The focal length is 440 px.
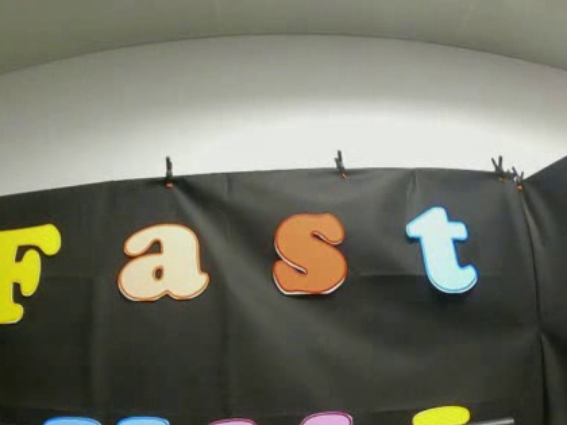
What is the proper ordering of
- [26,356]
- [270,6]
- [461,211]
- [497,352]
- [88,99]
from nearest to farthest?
[26,356] → [497,352] → [461,211] → [88,99] → [270,6]

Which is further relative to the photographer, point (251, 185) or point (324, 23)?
point (324, 23)

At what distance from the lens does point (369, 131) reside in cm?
185.5

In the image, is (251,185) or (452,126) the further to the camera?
(452,126)

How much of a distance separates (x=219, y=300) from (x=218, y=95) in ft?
4.050

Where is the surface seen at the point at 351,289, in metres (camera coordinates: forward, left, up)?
(1.065, -0.175, -0.214)

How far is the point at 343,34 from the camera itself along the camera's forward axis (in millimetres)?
2293

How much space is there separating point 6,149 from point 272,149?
1164 mm

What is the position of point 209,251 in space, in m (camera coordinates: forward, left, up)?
(1.086, 0.187, -0.112)

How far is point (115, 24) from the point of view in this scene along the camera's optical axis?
6.440 ft

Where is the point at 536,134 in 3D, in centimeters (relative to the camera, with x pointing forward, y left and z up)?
(206.8, -139.4, 56.3)

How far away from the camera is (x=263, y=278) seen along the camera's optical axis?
1.060m

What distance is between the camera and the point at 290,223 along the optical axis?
1.155 m

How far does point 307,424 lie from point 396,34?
7.708ft

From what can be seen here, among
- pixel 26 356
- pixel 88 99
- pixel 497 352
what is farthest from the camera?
pixel 88 99

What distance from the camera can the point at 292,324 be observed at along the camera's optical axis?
100.0cm

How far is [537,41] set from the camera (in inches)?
89.87

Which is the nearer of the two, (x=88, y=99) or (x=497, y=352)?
(x=497, y=352)

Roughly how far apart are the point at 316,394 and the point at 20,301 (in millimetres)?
792

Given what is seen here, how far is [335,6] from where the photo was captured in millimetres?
2093

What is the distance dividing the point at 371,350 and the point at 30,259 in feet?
3.039

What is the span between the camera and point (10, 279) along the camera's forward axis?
962 millimetres

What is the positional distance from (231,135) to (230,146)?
68 mm
